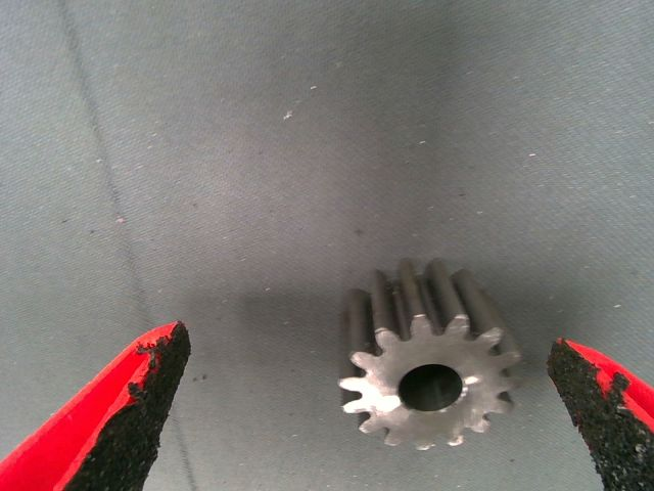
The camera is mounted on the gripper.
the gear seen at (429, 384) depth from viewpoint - 94 millimeters.
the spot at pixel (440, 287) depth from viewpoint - 92 millimeters.
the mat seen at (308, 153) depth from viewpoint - 90 millimeters.
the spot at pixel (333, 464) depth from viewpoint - 140 millimeters.
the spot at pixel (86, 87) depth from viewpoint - 84 millimeters.
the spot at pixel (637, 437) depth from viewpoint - 68 millimeters.
